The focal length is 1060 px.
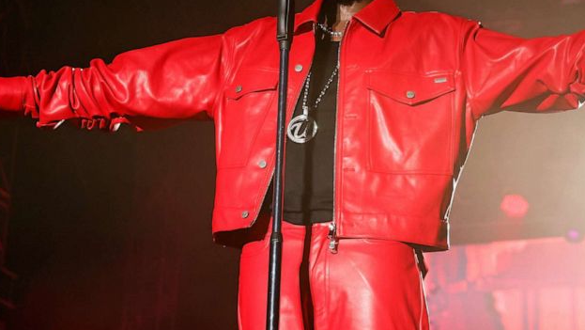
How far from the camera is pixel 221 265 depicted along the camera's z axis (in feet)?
29.0

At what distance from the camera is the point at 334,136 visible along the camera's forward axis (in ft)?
10.8

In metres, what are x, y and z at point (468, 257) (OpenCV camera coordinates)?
(1.46, 0.77, 8.84)

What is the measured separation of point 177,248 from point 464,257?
238cm

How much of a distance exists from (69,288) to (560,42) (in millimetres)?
5458

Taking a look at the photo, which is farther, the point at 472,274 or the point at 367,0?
the point at 472,274

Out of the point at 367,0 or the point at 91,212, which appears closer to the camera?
the point at 367,0

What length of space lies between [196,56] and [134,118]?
31cm

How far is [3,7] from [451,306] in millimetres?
4159

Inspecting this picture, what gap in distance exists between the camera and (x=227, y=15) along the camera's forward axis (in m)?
8.45

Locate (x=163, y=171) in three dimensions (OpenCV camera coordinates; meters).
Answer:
(-1.07, 0.05, 8.89)

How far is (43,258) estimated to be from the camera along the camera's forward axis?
25.6ft

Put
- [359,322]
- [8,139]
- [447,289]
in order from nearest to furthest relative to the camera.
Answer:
[359,322], [8,139], [447,289]

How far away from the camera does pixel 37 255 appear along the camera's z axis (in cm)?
775

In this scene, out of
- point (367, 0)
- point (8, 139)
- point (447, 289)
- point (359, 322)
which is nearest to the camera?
point (359, 322)

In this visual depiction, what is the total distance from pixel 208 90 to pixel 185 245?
531cm

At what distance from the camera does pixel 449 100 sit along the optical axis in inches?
131

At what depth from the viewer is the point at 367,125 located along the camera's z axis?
3.26 meters

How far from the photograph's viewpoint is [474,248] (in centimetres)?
886

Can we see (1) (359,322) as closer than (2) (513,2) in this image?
Yes

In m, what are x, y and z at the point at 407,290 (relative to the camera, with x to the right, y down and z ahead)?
(0.34, 0.37, 3.09)

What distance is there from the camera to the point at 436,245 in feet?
10.4

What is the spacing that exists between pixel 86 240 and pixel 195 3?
2032 millimetres
